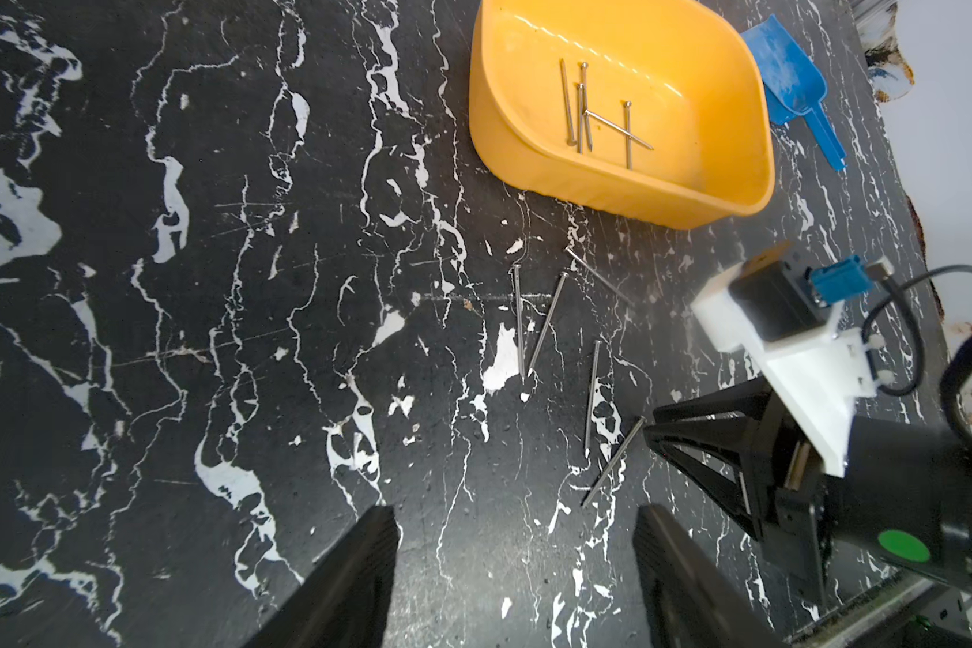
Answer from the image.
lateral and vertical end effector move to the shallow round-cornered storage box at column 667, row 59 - Right 130 mm and up 117 mm.
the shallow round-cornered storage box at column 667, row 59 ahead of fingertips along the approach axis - 329 mm.
